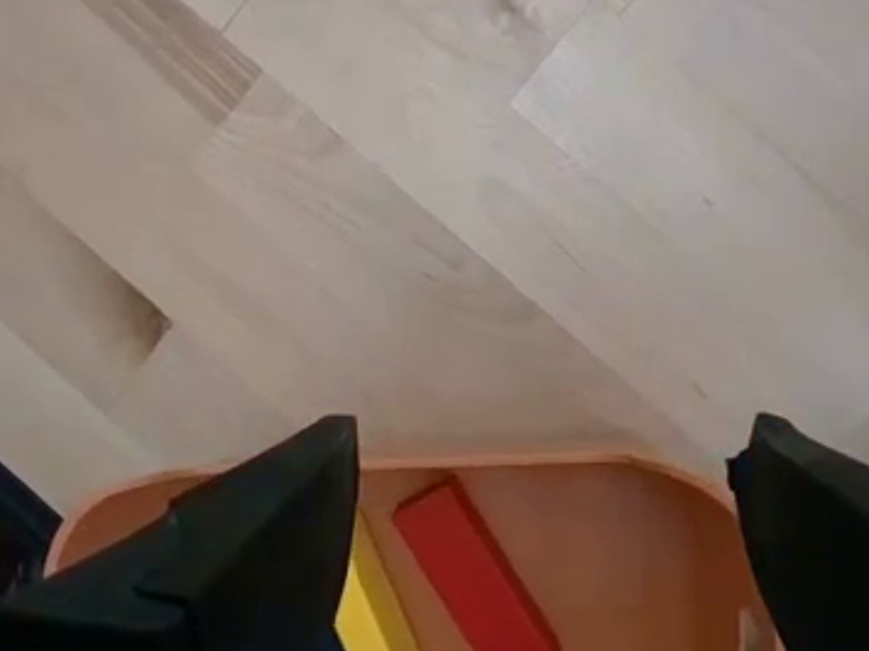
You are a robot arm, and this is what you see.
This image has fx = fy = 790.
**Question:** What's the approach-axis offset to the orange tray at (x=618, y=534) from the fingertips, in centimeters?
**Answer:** about 14.3 centimeters

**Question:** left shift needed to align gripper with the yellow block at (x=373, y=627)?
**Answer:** yes

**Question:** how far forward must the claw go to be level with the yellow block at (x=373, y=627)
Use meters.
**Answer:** about 0.118 meters

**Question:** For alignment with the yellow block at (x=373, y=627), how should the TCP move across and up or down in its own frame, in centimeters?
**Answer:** left by 4.7 centimeters / down by 14.2 centimeters

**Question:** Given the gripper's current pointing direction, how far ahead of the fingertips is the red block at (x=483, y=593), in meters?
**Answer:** about 0.130 meters

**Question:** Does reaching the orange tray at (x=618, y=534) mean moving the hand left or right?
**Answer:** right

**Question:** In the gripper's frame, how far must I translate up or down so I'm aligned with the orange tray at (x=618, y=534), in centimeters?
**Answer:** down by 12.2 centimeters

